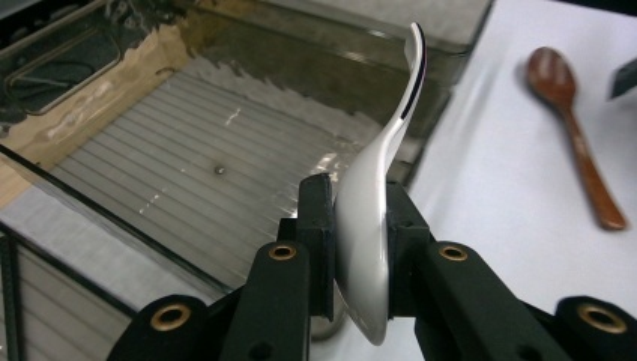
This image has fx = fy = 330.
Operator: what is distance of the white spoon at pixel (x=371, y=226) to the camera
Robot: The white spoon at pixel (x=371, y=226) sits about 7.7 cm away.
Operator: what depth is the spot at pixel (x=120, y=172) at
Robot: 24.4 cm.
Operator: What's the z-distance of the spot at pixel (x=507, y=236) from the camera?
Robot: I'd estimate 21.5 cm.
